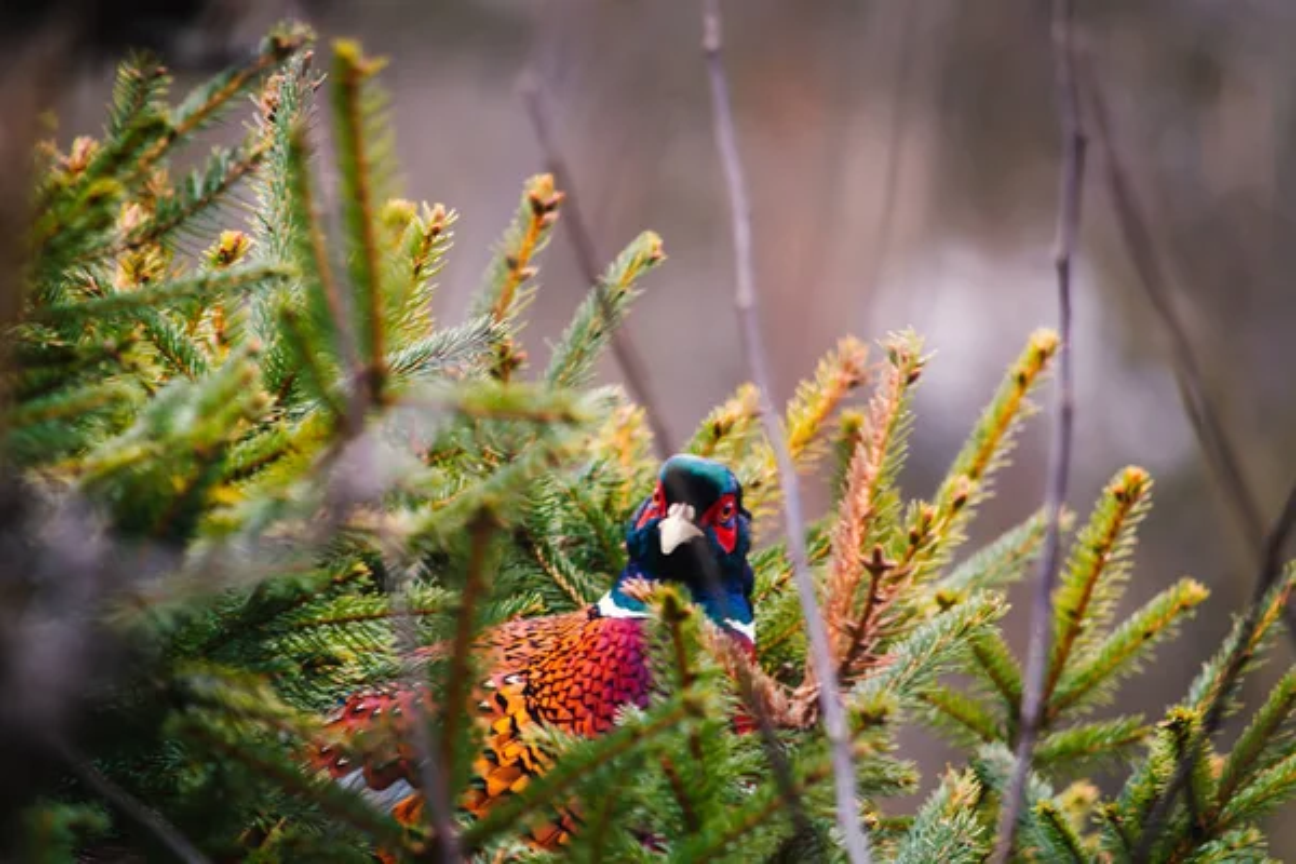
How much is the width of the thin branch near x=1169, y=318?
Answer:
0.3 inches
